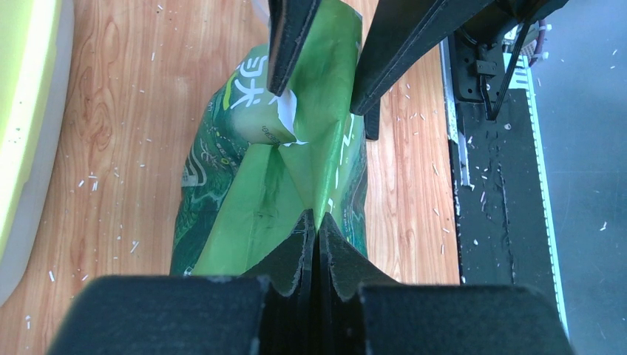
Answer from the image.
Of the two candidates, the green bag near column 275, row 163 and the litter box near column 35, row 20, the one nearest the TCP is the green bag.
